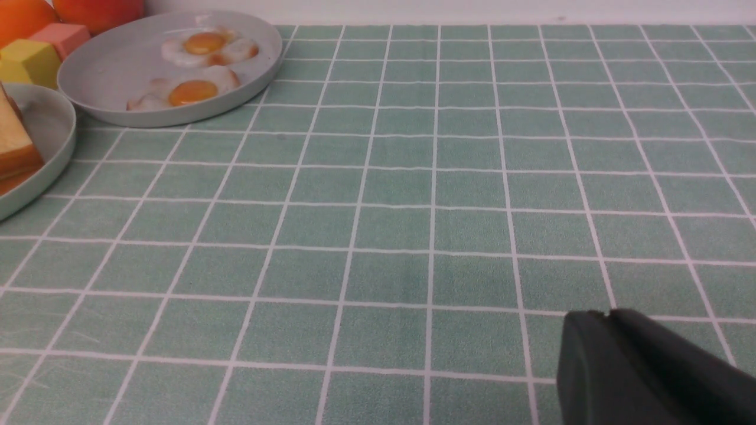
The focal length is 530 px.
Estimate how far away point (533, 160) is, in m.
0.372
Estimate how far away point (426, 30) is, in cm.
53.1
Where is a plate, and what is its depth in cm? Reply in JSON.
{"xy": [108, 69], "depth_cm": 47.8}
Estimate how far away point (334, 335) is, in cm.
27.5
